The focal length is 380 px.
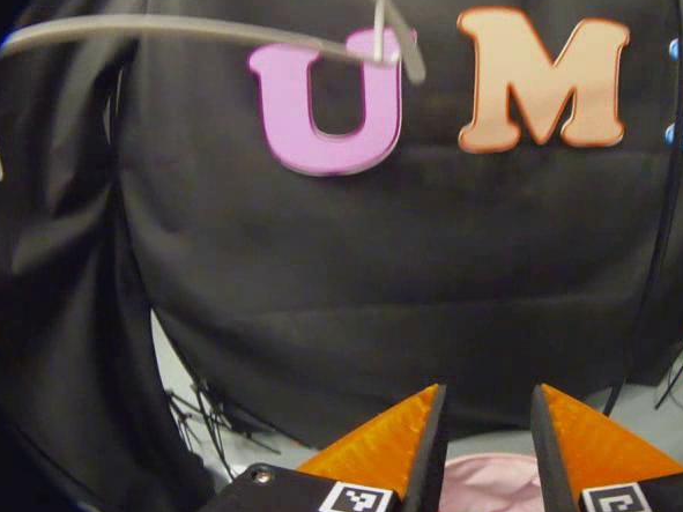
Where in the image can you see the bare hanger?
(216, 32)

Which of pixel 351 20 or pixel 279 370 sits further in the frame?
pixel 279 370

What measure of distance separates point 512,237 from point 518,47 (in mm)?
396

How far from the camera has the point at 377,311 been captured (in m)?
0.755

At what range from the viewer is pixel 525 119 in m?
0.520

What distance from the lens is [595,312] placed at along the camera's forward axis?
670mm

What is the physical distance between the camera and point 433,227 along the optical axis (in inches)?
25.63

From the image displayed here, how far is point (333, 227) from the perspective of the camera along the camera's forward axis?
2.238ft

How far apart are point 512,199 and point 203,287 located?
2.219 ft

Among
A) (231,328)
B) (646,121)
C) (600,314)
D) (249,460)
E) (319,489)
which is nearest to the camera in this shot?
(319,489)

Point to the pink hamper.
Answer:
(494,487)

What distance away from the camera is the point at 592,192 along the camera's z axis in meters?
0.566

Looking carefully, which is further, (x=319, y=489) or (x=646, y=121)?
(x=646, y=121)

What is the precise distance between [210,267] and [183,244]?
3.37 inches

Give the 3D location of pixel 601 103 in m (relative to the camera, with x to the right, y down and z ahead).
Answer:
(0.431, -0.317, 0.479)

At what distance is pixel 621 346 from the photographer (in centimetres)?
67.2

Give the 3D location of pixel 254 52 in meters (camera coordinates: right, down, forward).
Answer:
(-0.195, -0.388, 0.563)

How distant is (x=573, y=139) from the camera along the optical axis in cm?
52.4

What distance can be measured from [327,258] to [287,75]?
38.2 cm
